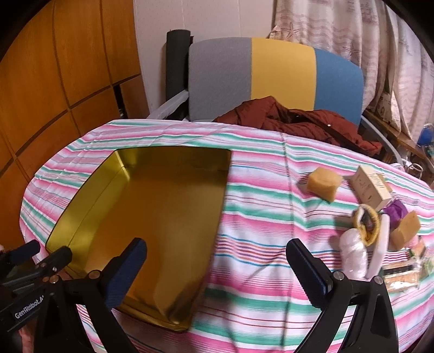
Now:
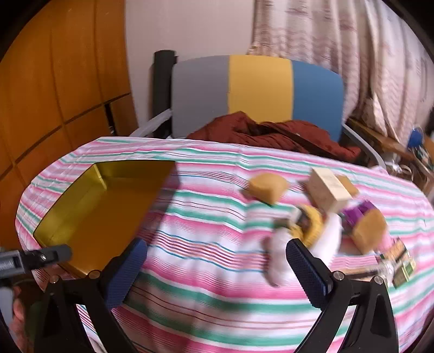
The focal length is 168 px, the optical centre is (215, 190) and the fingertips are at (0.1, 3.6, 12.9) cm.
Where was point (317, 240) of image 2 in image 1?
[378, 238]
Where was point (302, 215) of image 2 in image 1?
[364, 214]
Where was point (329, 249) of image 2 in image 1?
[385, 246]
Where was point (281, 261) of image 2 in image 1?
[357, 261]
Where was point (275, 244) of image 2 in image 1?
[349, 244]
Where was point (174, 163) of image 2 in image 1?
[228, 151]
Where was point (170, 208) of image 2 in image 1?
[229, 205]
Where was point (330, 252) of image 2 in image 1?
[385, 249]
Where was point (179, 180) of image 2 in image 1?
[229, 171]
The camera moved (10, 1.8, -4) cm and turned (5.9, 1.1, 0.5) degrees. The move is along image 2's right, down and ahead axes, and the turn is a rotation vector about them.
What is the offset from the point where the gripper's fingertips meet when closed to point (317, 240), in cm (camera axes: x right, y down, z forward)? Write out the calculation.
Same point in image 1: (378, 238)
Lens distortion: too large to triangulate
Depth by eye: about 18.3 cm
Right of the camera: about 13.4 cm
Down from the camera: about 6.5 cm
Offset = (right, down, depth) - fingertips = (13.4, 6.5, 18.3) - (0.1, 3.6, 12.9) = (13.3, 2.9, 5.4) cm
Would the fingertips close on that exact spot? no
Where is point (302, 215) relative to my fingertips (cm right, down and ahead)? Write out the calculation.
Same point in image 1: (364, 214)
Lens distortion: too large to triangulate
Depth by eye: about 21.1 cm
Right of the camera: about 12.1 cm
Down from the camera: about 3.5 cm
Offset = (right, down, depth) - fingertips = (12.1, 3.5, 21.1) - (0.1, 3.6, 12.9) = (12.0, -0.1, 8.2) cm
Would the fingertips close on that exact spot? no
